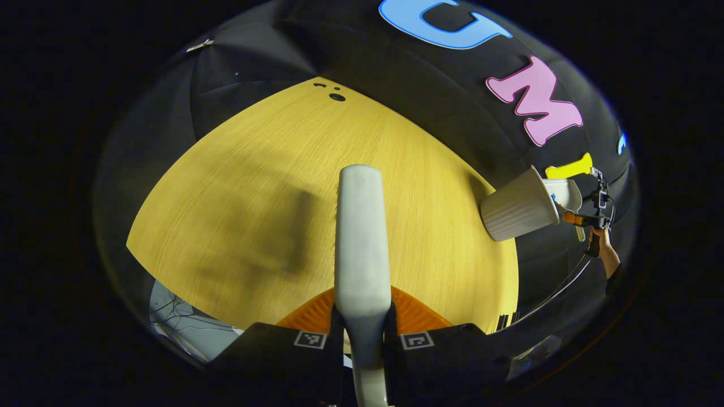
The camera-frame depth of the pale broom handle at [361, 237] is 12.3 cm.
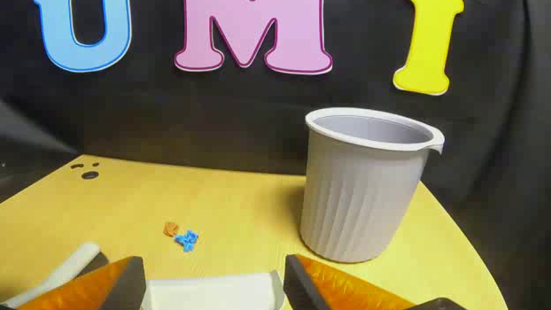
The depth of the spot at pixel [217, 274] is 42.2 cm.
